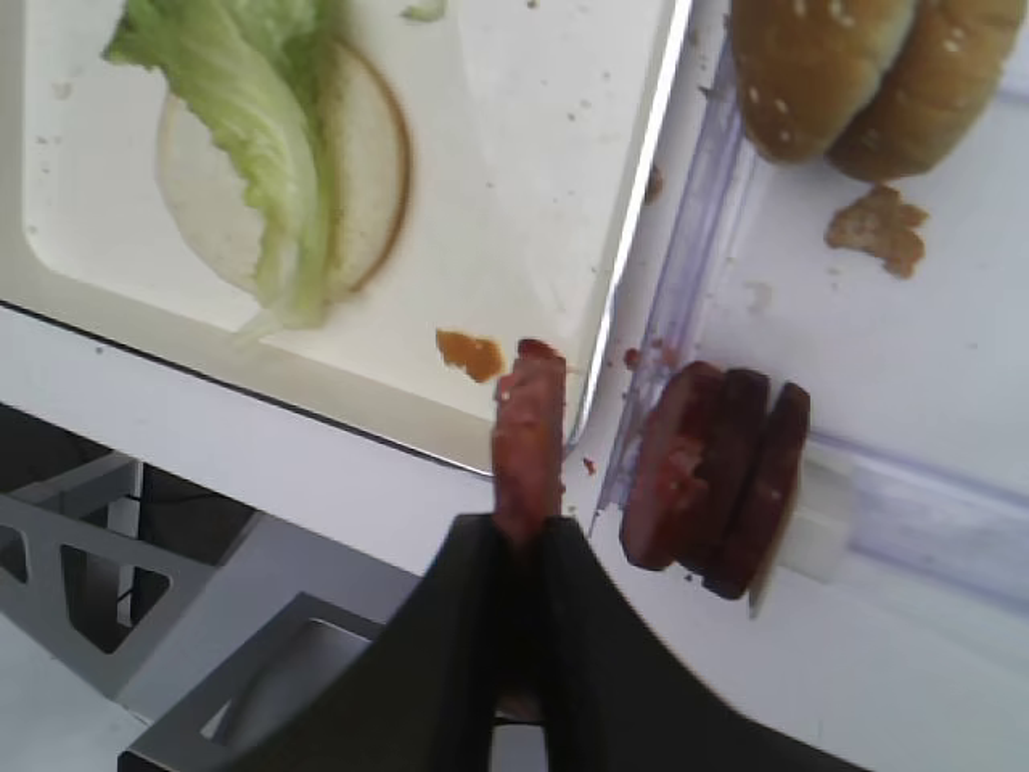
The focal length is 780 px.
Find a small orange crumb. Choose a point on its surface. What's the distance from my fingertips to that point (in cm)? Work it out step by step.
Where the fingertips would meet: pixel (517, 579), depth ≈ 11.9 cm
Small orange crumb: pixel (470, 354), depth ≈ 26.8 cm
Forward = object depth - fingertip depth = 26.8 - 11.9 = 14.9 cm
Right of the fingertips ≈ -1.6 cm
Down from the fingertips ≈ -3.5 cm
Total distance = √(forward² + right² + down²) = √(14.9² + (-1.6)² + (-3.5)²) = 15.4 cm
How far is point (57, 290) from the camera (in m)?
0.307
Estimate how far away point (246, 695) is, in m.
0.440
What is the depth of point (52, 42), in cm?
29.1
